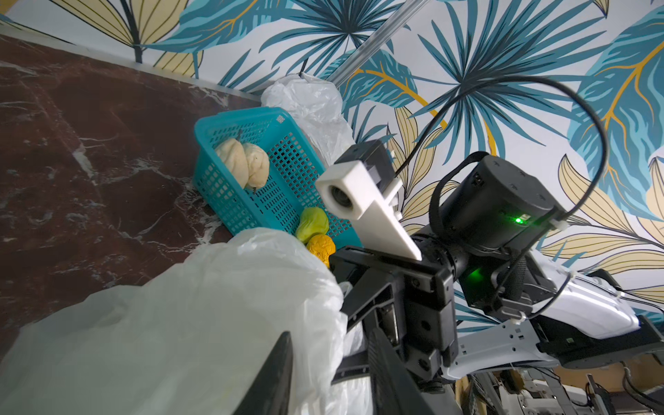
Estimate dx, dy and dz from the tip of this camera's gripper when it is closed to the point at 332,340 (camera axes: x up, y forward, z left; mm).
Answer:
(-9, 14, 0)

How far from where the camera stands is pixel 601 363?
31.5 cm

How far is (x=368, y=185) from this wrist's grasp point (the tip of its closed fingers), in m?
0.083

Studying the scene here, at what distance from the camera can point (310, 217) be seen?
20.19 inches

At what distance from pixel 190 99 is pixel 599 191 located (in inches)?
38.15

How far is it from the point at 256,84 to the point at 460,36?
22.93 inches

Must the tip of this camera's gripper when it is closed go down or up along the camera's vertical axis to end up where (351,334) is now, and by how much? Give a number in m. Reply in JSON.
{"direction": "down", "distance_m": 0.022}

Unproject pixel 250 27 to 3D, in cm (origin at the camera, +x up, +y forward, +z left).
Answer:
(35.1, 48.5, 16.8)

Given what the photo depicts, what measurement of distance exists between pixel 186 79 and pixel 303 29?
0.292m

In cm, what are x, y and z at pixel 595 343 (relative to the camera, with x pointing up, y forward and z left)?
(-17.6, 31.7, -36.2)

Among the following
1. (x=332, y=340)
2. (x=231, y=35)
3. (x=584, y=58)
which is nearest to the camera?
(x=332, y=340)

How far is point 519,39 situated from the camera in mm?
595

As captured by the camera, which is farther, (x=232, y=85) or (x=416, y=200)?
(x=416, y=200)

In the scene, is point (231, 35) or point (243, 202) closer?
point (243, 202)

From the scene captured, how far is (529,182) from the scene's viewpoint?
0.188 metres

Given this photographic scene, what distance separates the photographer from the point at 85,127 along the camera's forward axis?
11.73 inches

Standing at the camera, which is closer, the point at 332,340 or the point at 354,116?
the point at 332,340

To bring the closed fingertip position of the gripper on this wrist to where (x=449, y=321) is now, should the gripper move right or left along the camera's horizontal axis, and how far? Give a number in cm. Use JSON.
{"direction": "right", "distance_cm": 7.7}

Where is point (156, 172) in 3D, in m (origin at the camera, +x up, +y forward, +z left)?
(0.047, 0.344, 0.258)

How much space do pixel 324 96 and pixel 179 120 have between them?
39.2 cm

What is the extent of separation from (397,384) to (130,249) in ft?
1.116

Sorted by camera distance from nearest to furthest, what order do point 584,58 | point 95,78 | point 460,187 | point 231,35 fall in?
1. point 460,187
2. point 95,78
3. point 231,35
4. point 584,58

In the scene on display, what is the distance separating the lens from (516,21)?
59.2 centimetres

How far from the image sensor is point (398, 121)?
0.761m

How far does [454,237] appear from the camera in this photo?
202 millimetres

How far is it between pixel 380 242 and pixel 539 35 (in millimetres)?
755

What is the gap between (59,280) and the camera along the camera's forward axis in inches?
8.95
